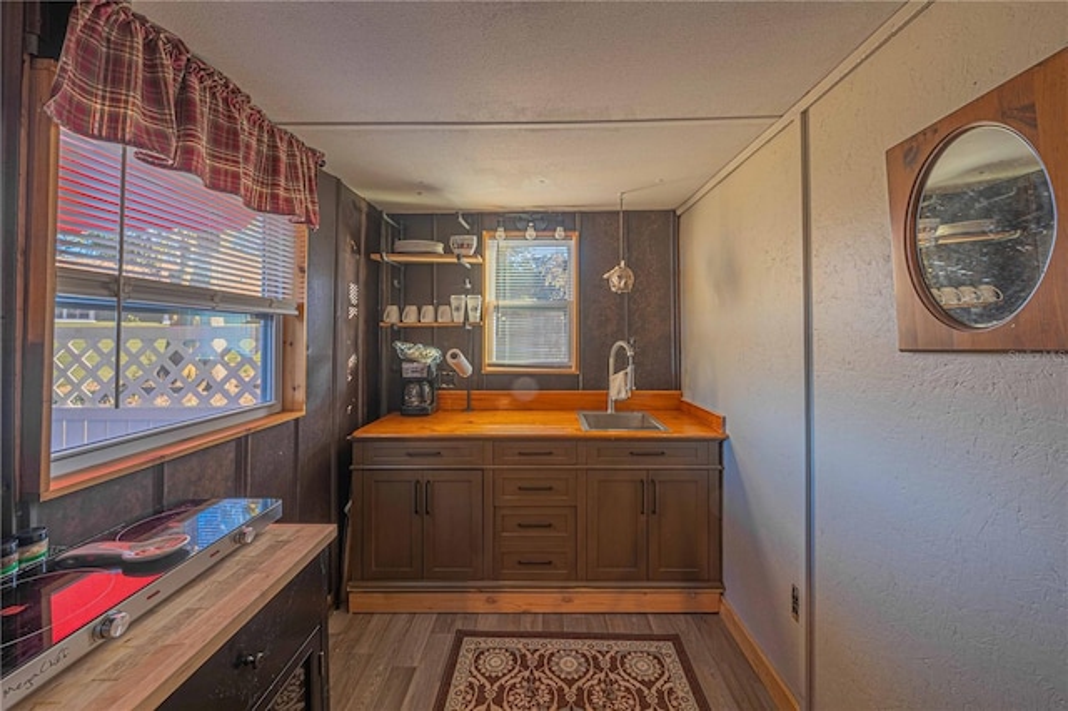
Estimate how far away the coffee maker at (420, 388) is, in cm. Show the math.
Edges: (418, 361), (419, 415)
True size: about 35.8 cm
Apparent size = sqrt((419 - 418)^2 + (415 - 361)^2) = 54 px
Focal length: about 430 px
Distance from the camera = focal length * true size / apparent size = 430 * 35.8 / 54 = 285.1 cm
